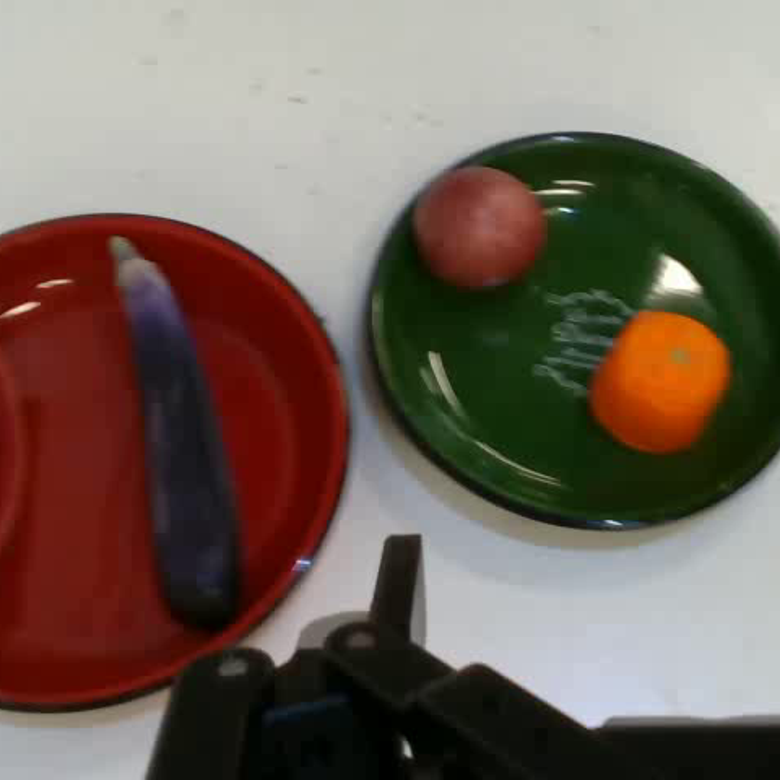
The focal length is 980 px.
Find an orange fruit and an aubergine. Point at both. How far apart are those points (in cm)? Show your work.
Orange fruit: pixel (660, 382), depth ≈ 45.1 cm
Aubergine: pixel (182, 441), depth ≈ 44.7 cm
Offset in the image plane ≈ 21.9 cm
Depth offset = 45.1 - 44.7 = 0.4 cm
Total distance = √(offset in the image plane² + depth offset²) = √(21.9² + 0.4²) = 21.9 cm
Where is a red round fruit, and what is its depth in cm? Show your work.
Position in the image: (481, 225)
Edges: (414, 239), (543, 214)
Apparent span = √((543 - 414)² + (239 - 214)²) = 131 px
Real span ≈ 6.7 cm
Depth = focal length · real span / apparent span = 980 · 6.7 / 131 = 50.1 cm
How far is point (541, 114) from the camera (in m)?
0.574
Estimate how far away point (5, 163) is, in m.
0.553
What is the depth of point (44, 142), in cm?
56.0
